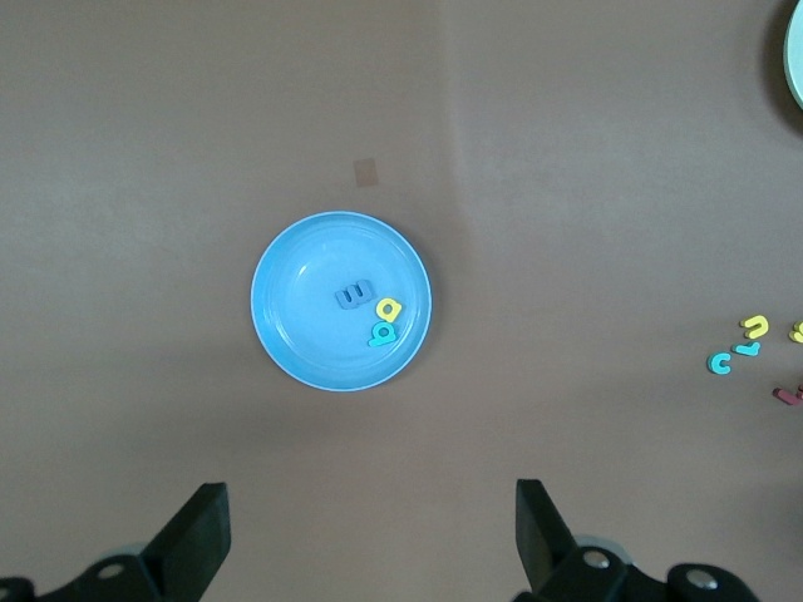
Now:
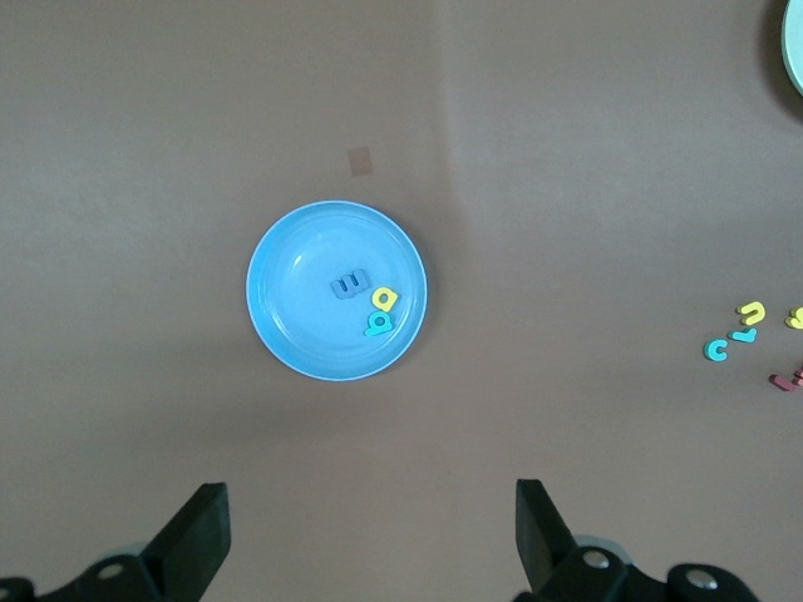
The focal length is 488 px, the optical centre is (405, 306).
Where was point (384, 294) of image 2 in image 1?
[388, 304]
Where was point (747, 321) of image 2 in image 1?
[750, 335]
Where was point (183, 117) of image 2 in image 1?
[190, 127]
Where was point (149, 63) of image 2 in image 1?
[157, 73]
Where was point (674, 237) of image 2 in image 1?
[678, 250]
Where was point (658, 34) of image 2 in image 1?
[662, 50]
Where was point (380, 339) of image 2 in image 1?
[384, 350]
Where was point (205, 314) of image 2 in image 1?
[208, 323]
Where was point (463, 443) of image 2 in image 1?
[466, 454]
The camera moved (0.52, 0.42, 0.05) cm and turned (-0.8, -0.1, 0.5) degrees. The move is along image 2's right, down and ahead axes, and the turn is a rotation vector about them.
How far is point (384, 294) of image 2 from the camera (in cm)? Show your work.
Match in image 1: (388, 304)
Lens distortion: small
Without the rotation = (388, 304) rotated by (0.8, 0.1, -0.5) degrees = (389, 297)
Shift in x = 389 - 384 = 5 px, too small to triangulate
Depth by eye: about 54.7 cm
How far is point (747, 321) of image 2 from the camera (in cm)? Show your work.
Match in image 1: (750, 335)
Lens distortion: small
Without the rotation = (750, 335) rotated by (0.8, 0.1, -0.5) degrees = (751, 325)
Shift in x = 751 - 747 = 4 px, too small to triangulate
Depth by eye: about 54.7 cm
